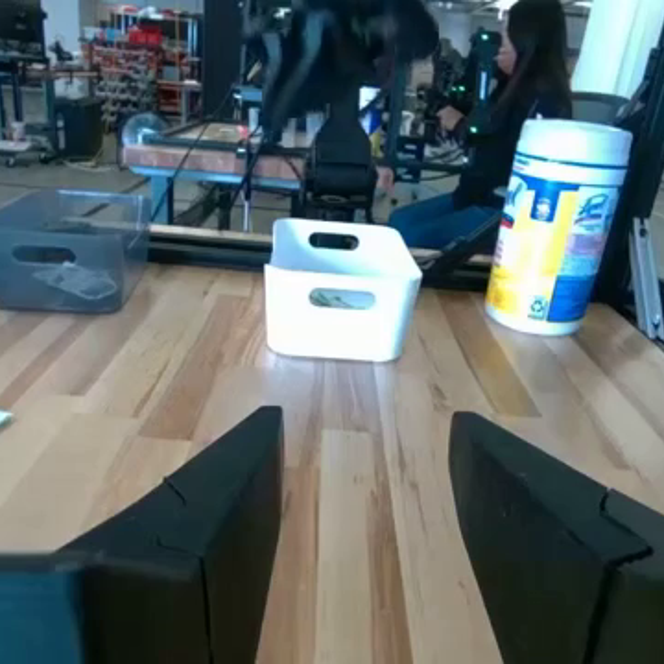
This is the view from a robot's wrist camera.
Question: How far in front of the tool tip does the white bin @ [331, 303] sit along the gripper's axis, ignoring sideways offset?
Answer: about 406 mm

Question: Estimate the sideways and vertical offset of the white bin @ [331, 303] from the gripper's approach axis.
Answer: left 7 mm and down 95 mm

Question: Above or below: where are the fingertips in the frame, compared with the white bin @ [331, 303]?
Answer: below

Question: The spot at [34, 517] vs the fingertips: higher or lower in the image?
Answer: lower

